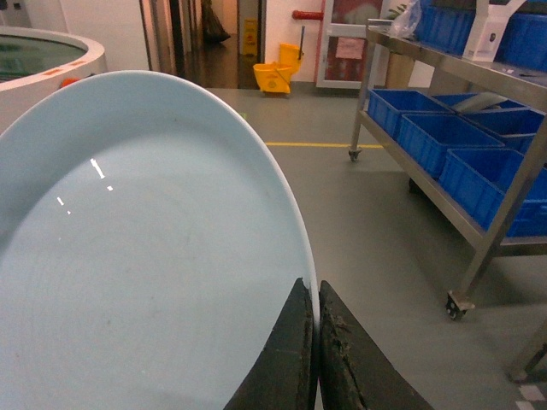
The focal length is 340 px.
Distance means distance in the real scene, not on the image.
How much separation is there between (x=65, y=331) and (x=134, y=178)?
0.219ft

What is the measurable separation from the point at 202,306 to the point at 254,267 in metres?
0.023

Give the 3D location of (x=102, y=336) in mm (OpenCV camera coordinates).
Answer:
(-67, 48, 131)

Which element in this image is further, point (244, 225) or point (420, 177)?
point (420, 177)

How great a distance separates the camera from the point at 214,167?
0.420ft

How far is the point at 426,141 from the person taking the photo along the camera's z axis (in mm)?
1598

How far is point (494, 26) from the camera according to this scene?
1332 mm

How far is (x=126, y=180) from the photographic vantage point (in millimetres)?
144

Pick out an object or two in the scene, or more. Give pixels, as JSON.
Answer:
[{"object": "blue tray", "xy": [420, 105]}]

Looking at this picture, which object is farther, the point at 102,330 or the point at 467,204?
the point at 467,204

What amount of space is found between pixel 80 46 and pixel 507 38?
1838 millimetres

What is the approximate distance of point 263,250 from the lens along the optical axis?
115 millimetres

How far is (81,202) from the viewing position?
15.0cm

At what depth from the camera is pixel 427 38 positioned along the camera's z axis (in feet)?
5.745

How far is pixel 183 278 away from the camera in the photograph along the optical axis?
12.4 cm

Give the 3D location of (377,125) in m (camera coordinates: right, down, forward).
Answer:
(0.622, -0.545, 2.133)

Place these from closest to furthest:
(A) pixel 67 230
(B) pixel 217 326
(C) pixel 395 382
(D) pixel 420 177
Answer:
1. (C) pixel 395 382
2. (B) pixel 217 326
3. (A) pixel 67 230
4. (D) pixel 420 177

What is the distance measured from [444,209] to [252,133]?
4.904 ft
